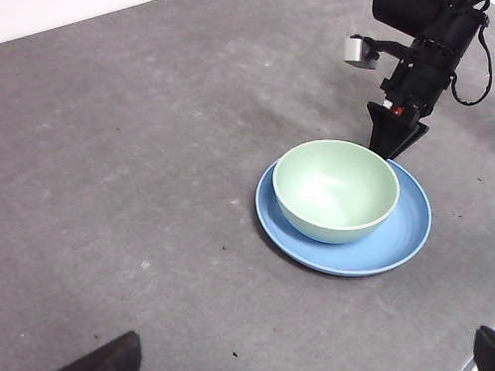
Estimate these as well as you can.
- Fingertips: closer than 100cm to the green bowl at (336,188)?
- Yes.
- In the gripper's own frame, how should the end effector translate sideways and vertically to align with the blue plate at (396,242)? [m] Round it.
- Right by 0.10m, down by 0.11m.
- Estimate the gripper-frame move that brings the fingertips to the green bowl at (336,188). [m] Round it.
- Right by 0.03m, down by 0.07m, forward by 0.42m.
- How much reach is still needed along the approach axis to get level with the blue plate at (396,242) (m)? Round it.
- 0.36m.
